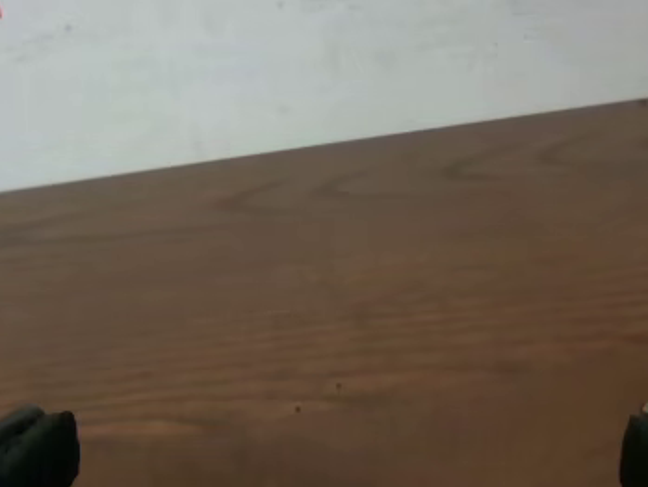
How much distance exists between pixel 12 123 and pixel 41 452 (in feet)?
1.841

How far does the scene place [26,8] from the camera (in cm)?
52.3

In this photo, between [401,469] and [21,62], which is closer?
[401,469]

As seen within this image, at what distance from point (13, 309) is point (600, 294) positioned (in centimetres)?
39.4

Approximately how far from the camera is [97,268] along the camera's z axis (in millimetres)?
463

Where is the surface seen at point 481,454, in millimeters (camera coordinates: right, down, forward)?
(75, 100, 284)

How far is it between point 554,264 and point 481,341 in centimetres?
9.2

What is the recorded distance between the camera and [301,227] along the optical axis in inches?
18.84

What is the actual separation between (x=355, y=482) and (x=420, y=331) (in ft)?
0.354

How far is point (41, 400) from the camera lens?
1.154ft

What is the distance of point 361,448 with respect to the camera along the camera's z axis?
29.6cm

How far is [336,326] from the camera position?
0.375 m

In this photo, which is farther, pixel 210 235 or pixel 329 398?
pixel 210 235

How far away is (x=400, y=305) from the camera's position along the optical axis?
38.3cm

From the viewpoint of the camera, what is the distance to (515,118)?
0.616 m

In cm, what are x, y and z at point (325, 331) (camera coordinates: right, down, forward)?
(0.2, 5.4, 37.1)

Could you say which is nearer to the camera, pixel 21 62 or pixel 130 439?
pixel 130 439

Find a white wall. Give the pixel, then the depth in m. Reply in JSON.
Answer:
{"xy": [311, 6], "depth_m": 0.543}
